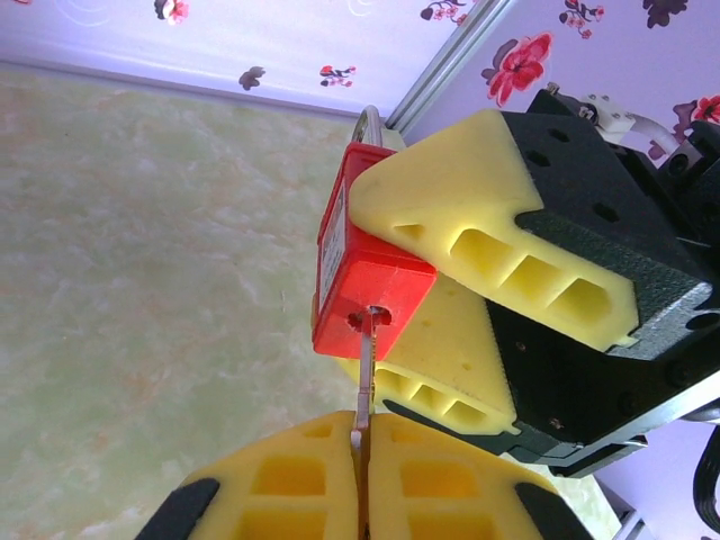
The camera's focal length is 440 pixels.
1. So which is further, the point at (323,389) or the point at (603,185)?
the point at (323,389)
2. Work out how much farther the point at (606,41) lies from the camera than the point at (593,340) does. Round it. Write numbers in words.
forty-nine centimetres
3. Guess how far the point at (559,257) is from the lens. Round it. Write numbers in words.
eight centimetres
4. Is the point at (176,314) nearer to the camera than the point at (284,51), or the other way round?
the point at (176,314)
